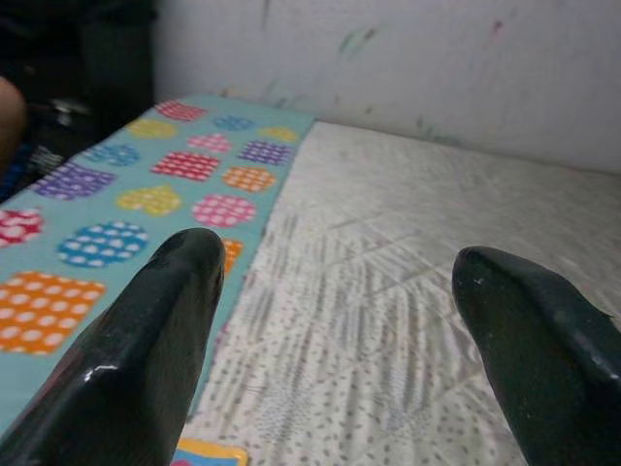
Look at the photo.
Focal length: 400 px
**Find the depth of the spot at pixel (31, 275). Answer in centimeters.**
57.5 cm

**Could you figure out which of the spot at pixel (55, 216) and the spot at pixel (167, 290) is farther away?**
the spot at pixel (55, 216)

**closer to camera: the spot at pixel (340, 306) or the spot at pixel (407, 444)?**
the spot at pixel (407, 444)

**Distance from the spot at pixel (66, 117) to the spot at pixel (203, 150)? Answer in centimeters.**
46.1 cm

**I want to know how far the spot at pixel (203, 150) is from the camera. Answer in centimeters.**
101.4 cm

